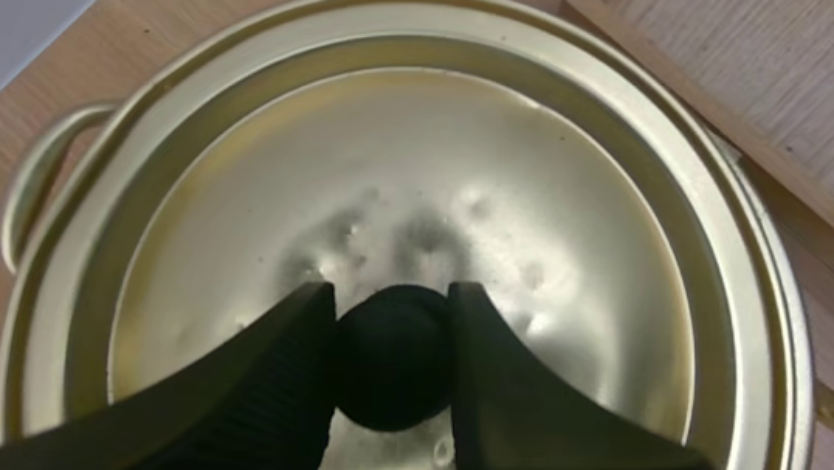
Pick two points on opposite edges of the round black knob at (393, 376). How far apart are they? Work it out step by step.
Real size ≈ 2.8 cm
Edge pixels: (393, 287), (393, 431)
Apparent size = 431 - 287 = 144 px
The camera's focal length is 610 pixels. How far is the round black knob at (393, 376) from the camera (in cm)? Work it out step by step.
Depth = focal length * real size / apparent size = 610 * 2.8 / 144 = 11.9 cm
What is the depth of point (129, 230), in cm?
14.1
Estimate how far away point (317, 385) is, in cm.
11.1
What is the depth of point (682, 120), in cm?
14.4
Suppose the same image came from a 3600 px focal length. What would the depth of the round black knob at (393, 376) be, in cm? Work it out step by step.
Depth = focal length * real size / apparent size = 3600 * 2.8 / 144 = 70.0 cm
